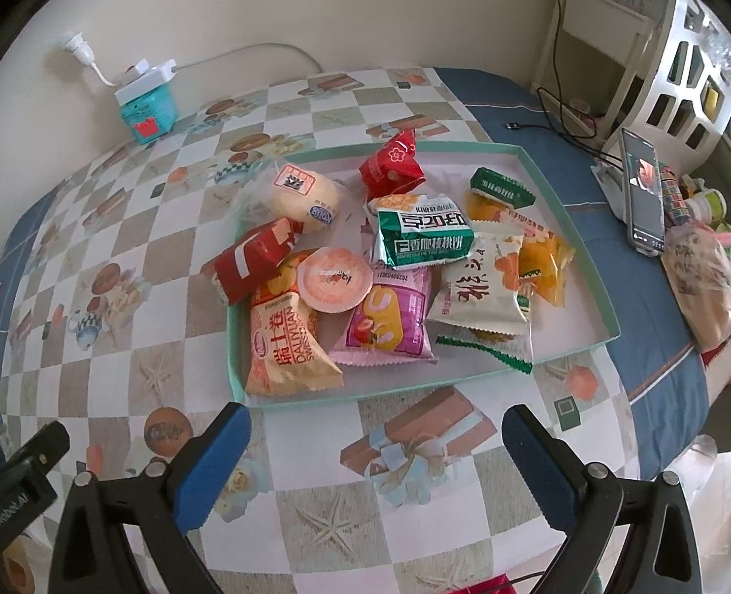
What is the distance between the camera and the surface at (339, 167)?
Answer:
Roughly 0.294 metres
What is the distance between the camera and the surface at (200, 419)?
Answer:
Roughly 0.190 metres
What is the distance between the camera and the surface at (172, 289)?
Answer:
Roughly 0.242 metres
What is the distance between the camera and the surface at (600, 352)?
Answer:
Roughly 0.202 metres
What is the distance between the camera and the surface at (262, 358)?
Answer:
Roughly 0.175 metres
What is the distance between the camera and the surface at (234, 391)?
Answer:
Roughly 0.170 metres
